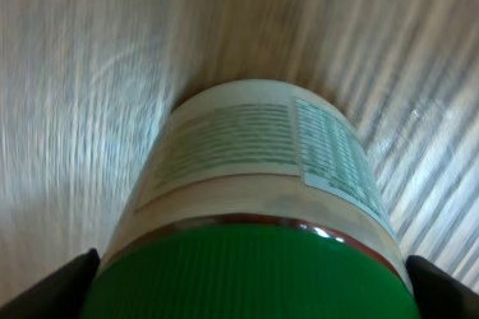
Prompt: To line the tool tip up with the green-lidded jar at (256, 167), do you move up or down in the image?
a. up b. down
Response: a

Prompt: How far left/right must the TCP travel to sit in line with the green-lidded jar at (256, 167)?
Response: Right: 0.1 cm

